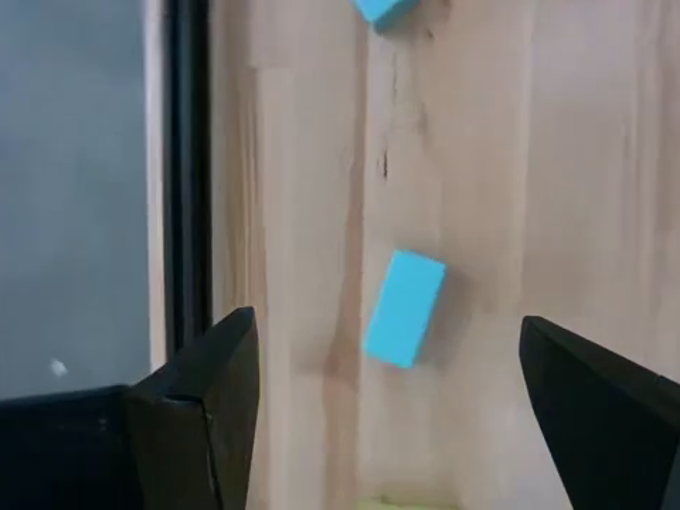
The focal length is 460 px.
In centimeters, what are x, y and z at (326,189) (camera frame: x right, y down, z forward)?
(-0.7, -3.8, 26.6)

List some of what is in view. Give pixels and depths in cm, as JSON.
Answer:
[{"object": "light blue block", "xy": [403, 308], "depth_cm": 24.2}]

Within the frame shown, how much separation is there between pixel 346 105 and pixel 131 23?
1.329 m

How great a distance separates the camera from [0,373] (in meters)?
1.557

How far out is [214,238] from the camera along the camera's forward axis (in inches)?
11.41

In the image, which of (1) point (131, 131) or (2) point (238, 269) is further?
(1) point (131, 131)

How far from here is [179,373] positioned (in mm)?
74

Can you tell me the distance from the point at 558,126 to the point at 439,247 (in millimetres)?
87

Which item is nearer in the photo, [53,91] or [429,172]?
[429,172]

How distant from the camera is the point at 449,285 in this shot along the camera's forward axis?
9.79 inches

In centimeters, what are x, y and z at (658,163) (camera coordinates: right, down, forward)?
(15.9, -4.6, 21.3)

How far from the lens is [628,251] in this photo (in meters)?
0.220

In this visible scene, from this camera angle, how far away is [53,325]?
1483 millimetres

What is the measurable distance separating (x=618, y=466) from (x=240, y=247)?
0.800 feet

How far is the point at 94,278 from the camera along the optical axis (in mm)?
1424

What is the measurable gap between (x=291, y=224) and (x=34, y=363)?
1.585 meters

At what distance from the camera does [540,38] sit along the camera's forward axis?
0.742 feet

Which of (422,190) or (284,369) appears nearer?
(422,190)
